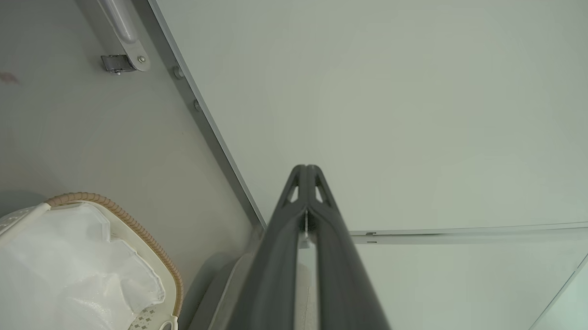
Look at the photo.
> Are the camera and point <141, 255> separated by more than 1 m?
no
